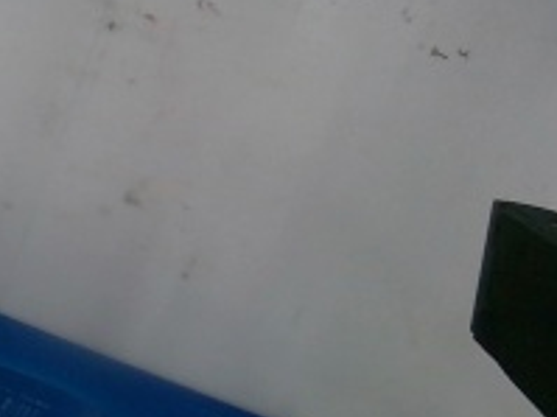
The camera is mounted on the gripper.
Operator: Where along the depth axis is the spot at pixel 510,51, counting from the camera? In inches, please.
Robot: around 10.5 inches
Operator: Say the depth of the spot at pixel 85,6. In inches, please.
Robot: around 9.8 inches
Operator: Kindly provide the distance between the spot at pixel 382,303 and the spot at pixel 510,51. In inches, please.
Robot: around 4.7 inches
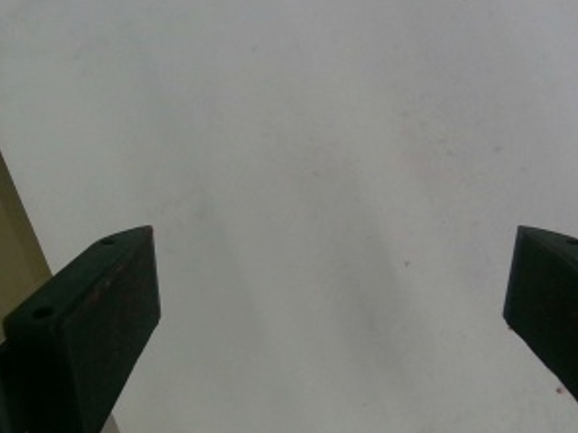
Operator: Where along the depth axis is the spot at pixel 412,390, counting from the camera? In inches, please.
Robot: around 7.7 inches
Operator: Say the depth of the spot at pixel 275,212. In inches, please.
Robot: around 8.0 inches
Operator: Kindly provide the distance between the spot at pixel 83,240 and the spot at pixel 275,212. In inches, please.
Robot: around 3.9 inches
